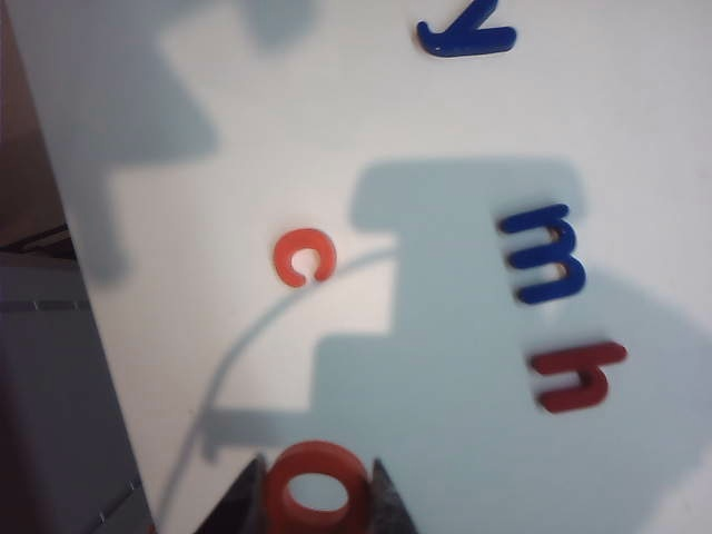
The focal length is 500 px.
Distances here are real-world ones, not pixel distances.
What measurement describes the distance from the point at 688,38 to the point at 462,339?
136 mm

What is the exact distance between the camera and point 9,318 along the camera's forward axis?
458 mm

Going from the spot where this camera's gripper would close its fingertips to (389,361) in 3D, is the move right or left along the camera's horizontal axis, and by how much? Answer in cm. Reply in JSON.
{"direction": "right", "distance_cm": 2.0}

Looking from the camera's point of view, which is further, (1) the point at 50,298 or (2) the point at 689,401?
(1) the point at 50,298

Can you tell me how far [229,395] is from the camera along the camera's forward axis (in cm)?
20.3

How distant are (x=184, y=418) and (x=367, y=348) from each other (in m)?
0.08

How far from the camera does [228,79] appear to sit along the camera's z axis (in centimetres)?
20.2

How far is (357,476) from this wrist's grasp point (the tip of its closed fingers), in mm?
11

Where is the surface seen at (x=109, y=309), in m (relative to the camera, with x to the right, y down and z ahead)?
(-0.104, 0.018, 0.208)

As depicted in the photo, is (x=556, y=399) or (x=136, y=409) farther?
(x=136, y=409)

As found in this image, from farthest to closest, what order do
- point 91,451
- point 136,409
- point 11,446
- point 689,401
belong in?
point 91,451 > point 11,446 > point 136,409 > point 689,401

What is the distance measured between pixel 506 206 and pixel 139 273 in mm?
148

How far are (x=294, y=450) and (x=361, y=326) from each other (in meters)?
0.09

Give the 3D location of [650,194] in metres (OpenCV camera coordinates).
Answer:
(0.104, -0.026, 0.184)

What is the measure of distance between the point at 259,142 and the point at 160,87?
1.85 inches

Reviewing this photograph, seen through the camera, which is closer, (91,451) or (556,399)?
(556,399)

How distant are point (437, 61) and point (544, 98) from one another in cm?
4.2

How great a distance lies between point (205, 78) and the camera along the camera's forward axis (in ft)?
0.67

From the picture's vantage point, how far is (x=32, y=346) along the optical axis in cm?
47.2

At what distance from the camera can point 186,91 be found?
0.20 metres

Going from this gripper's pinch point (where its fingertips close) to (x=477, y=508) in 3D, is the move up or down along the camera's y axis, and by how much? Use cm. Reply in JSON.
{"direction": "down", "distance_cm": 5.5}

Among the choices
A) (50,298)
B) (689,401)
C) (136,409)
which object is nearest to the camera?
(689,401)

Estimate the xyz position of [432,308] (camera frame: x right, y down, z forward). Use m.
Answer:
(0.027, 0.017, 0.193)

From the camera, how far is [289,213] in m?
0.20

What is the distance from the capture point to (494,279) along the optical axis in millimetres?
190

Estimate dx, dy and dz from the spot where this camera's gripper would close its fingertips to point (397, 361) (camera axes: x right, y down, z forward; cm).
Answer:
(2.3, 0.0, 9.9)

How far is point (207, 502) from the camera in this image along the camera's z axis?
204mm
